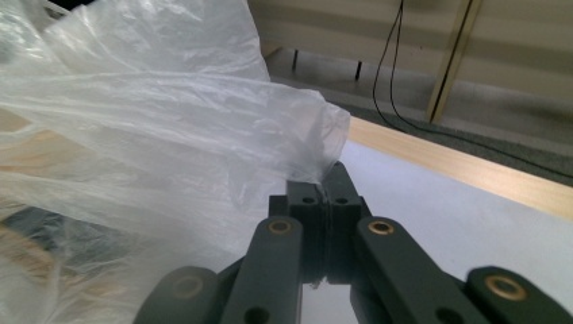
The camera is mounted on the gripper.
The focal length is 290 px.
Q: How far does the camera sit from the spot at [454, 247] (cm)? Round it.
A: Somewhere near 23 centimeters.
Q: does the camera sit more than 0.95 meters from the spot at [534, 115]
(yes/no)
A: Yes.
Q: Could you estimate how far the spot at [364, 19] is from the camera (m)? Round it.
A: It's roughly 1.32 meters from the lens.
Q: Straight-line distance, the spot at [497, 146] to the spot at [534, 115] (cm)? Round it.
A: The distance is about 36 centimeters.
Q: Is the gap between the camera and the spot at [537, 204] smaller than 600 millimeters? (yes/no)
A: Yes.
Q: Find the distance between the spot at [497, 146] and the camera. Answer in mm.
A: 1328 millimeters, roughly.
